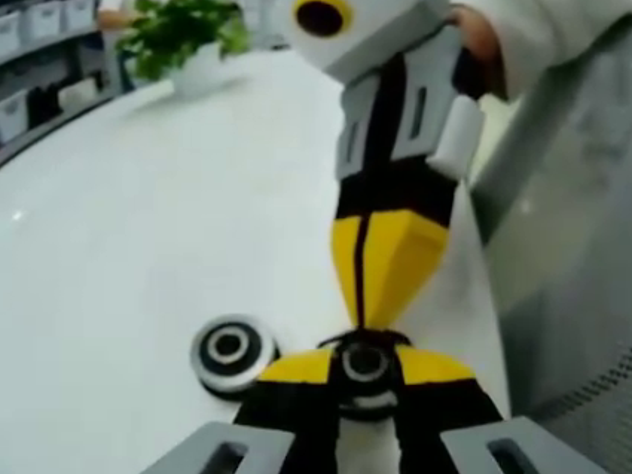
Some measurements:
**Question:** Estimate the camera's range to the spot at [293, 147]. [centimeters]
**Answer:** 36.4 centimeters.

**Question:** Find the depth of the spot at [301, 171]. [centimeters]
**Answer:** 31.0 centimeters.

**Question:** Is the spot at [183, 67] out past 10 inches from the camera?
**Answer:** Yes.

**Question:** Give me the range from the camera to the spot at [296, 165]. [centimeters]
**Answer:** 32.3 centimeters.

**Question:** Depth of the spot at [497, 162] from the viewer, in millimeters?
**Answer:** 234 millimeters.

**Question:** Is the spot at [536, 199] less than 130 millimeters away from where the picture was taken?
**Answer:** No.

